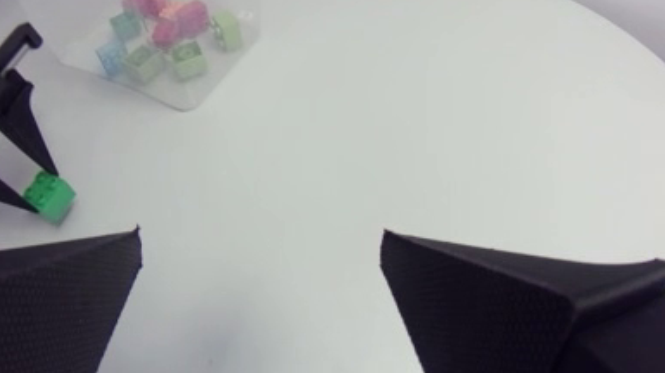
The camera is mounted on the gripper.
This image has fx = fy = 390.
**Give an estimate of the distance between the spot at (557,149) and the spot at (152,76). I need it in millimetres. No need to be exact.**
382

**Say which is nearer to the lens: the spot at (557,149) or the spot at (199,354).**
spot at (199,354)

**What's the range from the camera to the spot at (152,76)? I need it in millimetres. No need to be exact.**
314

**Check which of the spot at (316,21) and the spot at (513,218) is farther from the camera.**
spot at (316,21)

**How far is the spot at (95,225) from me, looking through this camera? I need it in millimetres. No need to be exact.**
276

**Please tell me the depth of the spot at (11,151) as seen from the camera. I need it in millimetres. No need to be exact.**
310

